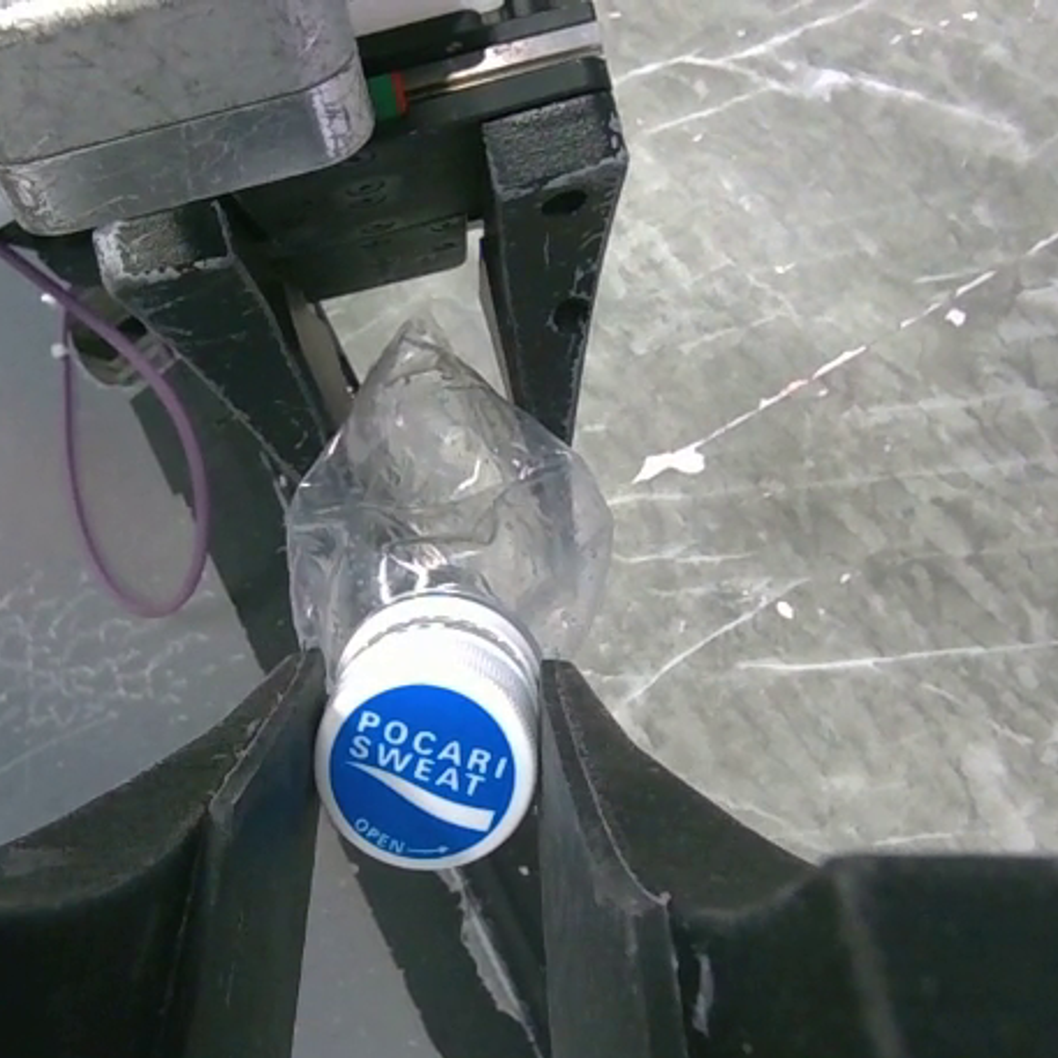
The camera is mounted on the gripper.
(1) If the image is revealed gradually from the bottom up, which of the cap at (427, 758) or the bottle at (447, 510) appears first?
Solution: The cap.
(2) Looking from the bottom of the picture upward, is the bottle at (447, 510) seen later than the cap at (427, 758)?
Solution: Yes.
